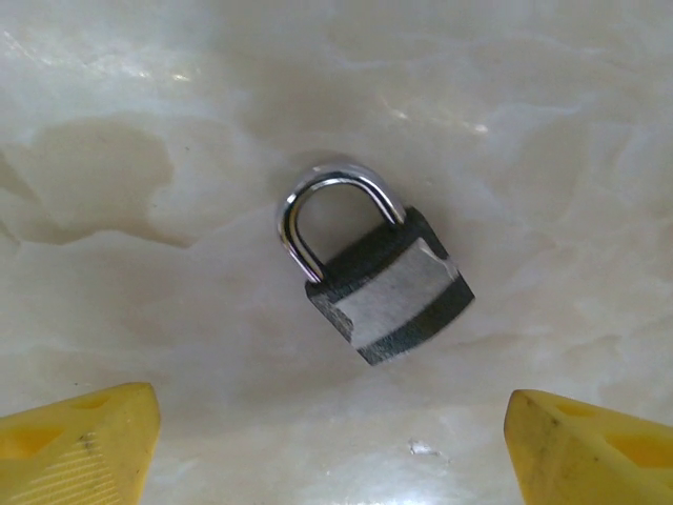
on the wrist cam picture how far up or down is the shiny silver shackle seen at column 337, row 174 from where the fingers aim
Roughly is fine. Answer in a sentence.
It's 5 cm up.
What is the depth gap between the gripper fingertips and the shiny silver shackle seen at column 337, row 174, along the approach direction only? Roughly is fine. Tell me briefly.
About 2 cm along the axis.
Work out how far the padlock seen at column 389, row 295 is from the camera's viewpoint. Roughly is fine. Answer in a sentence.
I'd estimate 9 cm.
Which way must you shift to be aligned with the padlock seen at column 389, row 295: left or right? Answer in a sentence.
I'd say right.
